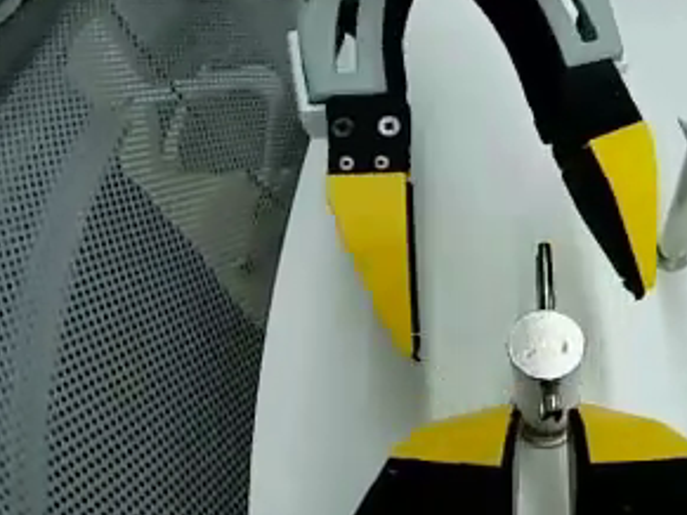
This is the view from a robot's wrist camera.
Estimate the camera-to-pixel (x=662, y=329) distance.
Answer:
164 mm
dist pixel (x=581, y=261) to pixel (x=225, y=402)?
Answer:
183 mm
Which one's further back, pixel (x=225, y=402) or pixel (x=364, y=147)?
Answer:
pixel (x=225, y=402)
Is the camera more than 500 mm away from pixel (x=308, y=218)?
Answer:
no
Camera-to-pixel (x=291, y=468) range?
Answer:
182 mm
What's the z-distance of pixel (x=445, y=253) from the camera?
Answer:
217 mm
